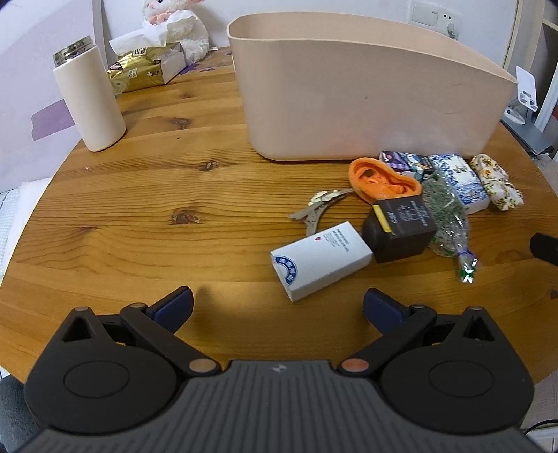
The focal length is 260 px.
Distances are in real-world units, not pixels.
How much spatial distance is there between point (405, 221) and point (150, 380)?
0.16 m

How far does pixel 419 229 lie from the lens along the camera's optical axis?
6.01 inches

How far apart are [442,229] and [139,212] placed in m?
0.25

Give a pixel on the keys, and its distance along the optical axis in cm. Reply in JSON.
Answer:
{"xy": [319, 209], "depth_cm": 19.2}

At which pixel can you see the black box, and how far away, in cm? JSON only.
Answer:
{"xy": [401, 228], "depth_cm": 15.3}

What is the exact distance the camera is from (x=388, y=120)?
188mm

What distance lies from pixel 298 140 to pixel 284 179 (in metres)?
0.04

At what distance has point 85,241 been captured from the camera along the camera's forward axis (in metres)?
0.19

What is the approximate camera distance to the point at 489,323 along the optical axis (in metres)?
0.07

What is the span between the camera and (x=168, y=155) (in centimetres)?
25.8

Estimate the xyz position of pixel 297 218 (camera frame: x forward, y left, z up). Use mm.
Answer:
(180, -13, 6)

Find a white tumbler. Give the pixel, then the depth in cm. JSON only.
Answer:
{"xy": [89, 99], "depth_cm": 22.3}

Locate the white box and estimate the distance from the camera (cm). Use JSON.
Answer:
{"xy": [321, 260], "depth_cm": 16.1}

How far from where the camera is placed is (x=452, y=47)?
9.38 inches

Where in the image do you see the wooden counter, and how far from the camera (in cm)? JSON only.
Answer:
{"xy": [146, 223], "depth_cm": 20.3}

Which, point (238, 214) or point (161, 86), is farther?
point (161, 86)

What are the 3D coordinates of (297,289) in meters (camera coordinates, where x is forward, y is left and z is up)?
(0.151, -0.011, -0.037)

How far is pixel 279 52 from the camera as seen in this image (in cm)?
14.0

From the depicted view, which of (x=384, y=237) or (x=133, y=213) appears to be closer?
(x=384, y=237)

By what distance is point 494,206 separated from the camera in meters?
0.20

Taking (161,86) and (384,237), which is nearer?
(384,237)

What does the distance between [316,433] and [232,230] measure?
0.17 metres
